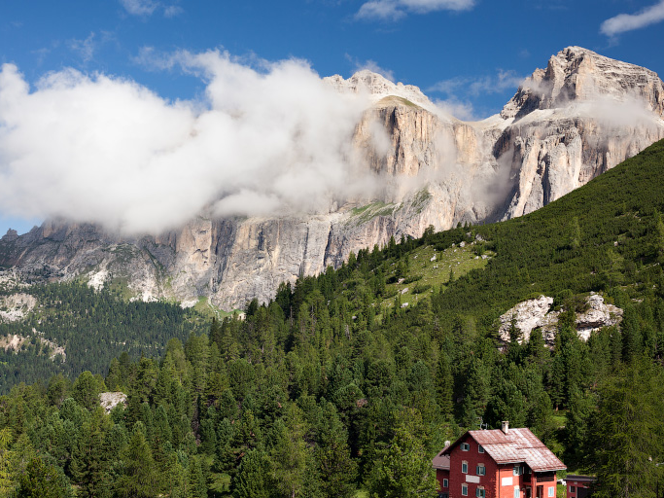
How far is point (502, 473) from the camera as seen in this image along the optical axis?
247 feet

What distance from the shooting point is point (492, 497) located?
246ft

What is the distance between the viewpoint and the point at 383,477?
54.3m

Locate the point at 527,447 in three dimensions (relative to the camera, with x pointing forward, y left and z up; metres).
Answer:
(78.39, -21.93, -22.38)

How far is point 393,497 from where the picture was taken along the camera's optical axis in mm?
54151

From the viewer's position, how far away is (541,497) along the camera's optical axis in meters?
77.5

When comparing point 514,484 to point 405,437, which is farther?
point 514,484

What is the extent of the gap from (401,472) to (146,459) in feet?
123

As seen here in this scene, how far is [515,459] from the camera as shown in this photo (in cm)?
7569

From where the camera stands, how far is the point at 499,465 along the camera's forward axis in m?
74.7

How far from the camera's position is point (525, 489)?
77.1 m

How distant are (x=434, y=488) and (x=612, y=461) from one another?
1422 cm

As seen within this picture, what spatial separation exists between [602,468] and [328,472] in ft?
85.0

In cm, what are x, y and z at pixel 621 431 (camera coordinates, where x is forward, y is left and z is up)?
(5565, -2298, -1449)

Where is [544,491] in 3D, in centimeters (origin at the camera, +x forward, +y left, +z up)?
(7786, -2369, -2706)

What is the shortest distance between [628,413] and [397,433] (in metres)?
18.7

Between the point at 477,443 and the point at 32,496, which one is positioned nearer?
the point at 32,496

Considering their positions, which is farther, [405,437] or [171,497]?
[171,497]

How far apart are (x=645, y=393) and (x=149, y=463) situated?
2101 inches

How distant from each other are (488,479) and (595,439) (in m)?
12.0

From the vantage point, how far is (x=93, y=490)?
258 feet
